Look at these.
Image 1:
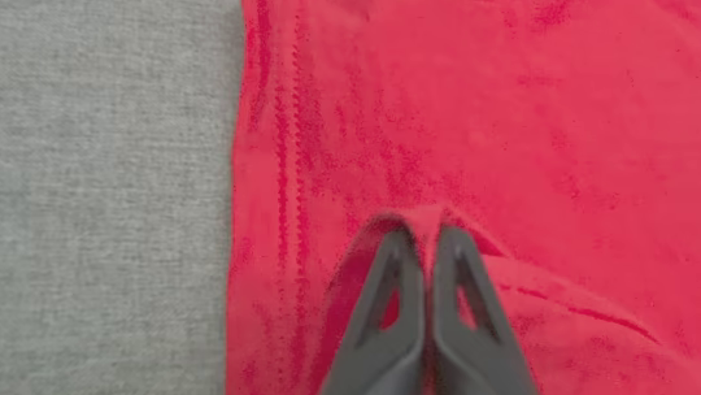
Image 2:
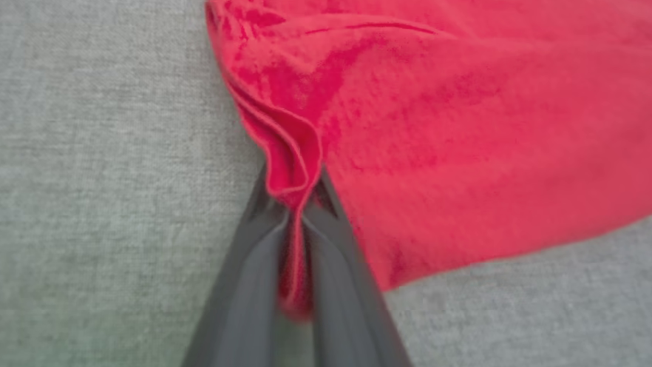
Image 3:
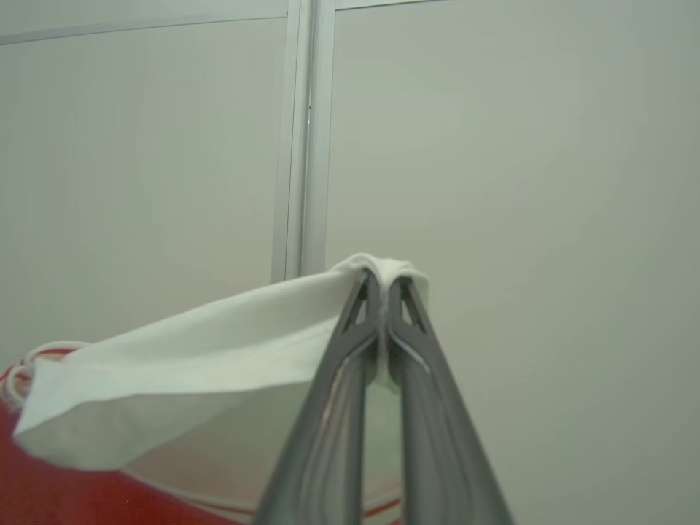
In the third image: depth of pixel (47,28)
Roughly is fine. 0.61 metres
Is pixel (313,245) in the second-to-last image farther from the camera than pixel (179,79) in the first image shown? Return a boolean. false
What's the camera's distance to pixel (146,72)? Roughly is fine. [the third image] 0.57 metres
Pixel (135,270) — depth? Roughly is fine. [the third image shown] 0.54 metres
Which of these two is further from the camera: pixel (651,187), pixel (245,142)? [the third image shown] pixel (245,142)
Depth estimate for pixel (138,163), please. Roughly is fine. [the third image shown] 0.56 metres
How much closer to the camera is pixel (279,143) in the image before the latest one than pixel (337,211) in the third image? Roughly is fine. 0.40 metres
